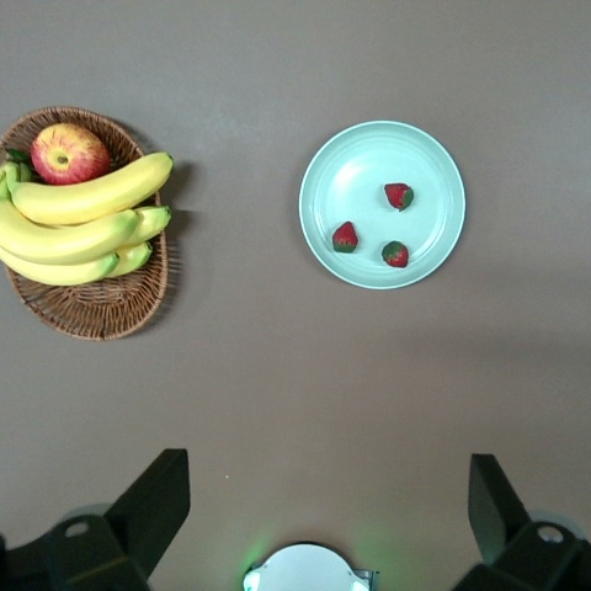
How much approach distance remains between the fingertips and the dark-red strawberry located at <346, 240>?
419 millimetres.
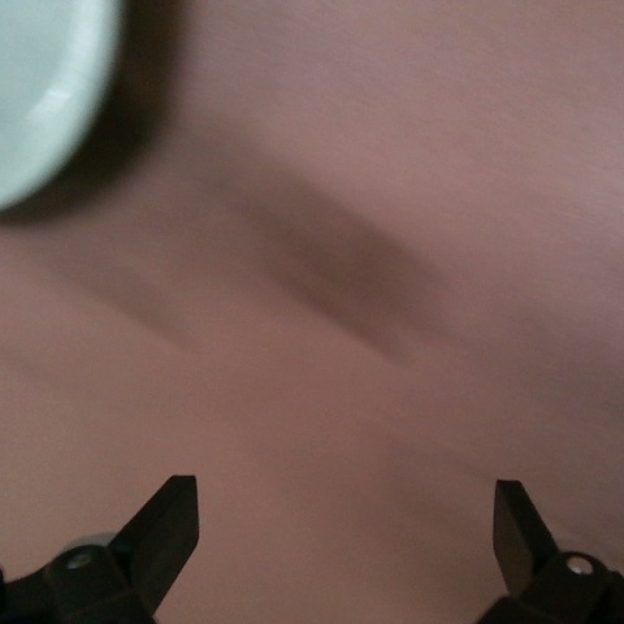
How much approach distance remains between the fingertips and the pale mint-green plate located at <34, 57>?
36 millimetres.
